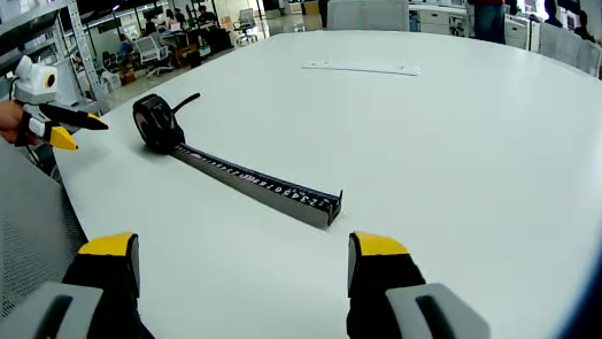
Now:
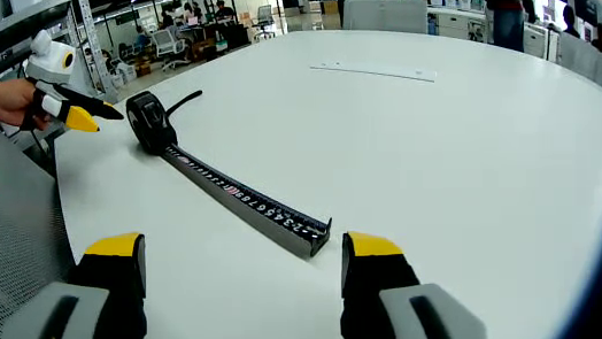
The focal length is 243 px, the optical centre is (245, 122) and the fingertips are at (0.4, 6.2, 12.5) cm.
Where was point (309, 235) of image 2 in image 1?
[325, 207]
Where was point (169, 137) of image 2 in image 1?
[178, 136]
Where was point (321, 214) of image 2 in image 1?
[331, 190]
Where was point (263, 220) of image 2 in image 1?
[281, 199]
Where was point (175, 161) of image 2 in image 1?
[186, 158]
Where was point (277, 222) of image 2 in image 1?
[295, 199]
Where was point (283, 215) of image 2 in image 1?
[298, 194]
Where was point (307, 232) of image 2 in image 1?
[322, 205]
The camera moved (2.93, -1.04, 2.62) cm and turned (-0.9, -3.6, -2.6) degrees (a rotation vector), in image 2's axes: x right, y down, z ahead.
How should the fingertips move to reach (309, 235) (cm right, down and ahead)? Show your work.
Same point in image 1: (325, 207)
Lens distortion: large, but it has little effect on this depth
Corrected for the turn = (325, 207) rotated by (0.9, 3.6, 2.6) degrees = (338, 209)
Shift in x = 338 − 309 = 29 px
Pixels from centre = 338 − 245 = 93 px
Depth = (focal length × move right − pixels from centre × move ahead) ÷ shift = (243 × 2.93 − 93 × 2.62) ÷ 29 = (711.99 − 243.66) ÷ 29 = 468.33 ÷ 29 = 16.1 cm
Right of the camera ≈ 4.7 cm
Down from the camera ≈ 8.3 cm
From the fingertips = (right, down, depth) − fingertips = (4.7, 8.3, 16.1) − (0.4, 6.2, 12.5) = (4.3, 2.1, 3.6) cm
Is that point where the fingertips would close? no
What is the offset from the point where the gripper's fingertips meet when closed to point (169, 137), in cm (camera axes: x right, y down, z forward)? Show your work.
Same point in image 1: (178, 136)
Lens distortion: small
Corrected for the turn = (178, 136) rotated by (0.9, 3.6, 2.6) degrees = (194, 129)
Shift in x = 194 − 169 = 25 px
Pixels from centre = 194 − 245 = -51 px
Depth = (focal length × move right − pixels from centre × move ahead) ÷ shift = (243 × 2.93 − (-51) × 2.62) ÷ 25 = (711.99 − (-133.62)) ÷ 25 = 845.61 ÷ 25 = 33.8 cm
Right of the camera ≈ -10.9 cm
Down from the camera ≈ 2.1 cm
From the fingertips = (right, down, depth) − fingertips = (-10.9, 2.1, 33.8) − (0.4, 6.2, 12.5) = (-11.3, -4.1, 21.3) cm
Is that point where the fingertips would close? no
